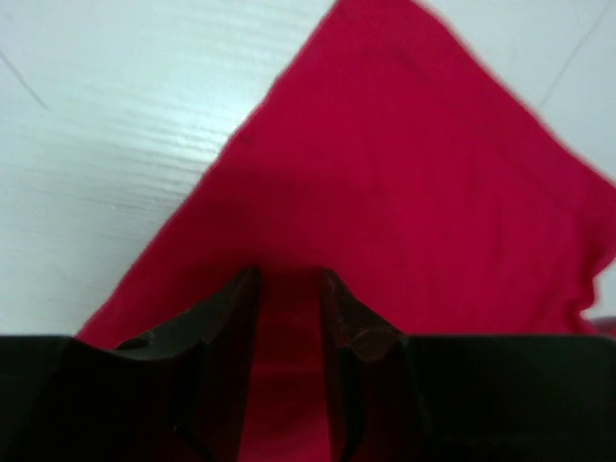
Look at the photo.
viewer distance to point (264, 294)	157 millimeters
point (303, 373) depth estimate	160 millimeters
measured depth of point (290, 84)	148 millimeters
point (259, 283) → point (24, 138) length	104 millimeters
